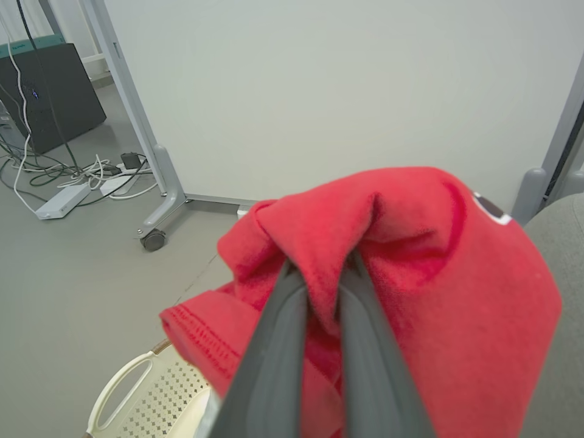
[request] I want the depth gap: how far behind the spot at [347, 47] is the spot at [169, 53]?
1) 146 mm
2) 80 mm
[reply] 1
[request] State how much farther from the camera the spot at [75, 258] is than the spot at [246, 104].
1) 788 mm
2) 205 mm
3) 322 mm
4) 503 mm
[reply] 2
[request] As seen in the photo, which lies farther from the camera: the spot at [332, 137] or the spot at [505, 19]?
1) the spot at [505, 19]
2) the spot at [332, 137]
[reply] 2
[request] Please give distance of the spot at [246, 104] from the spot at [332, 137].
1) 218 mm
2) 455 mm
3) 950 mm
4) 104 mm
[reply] 1
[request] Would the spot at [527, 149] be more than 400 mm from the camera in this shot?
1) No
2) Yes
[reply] 2
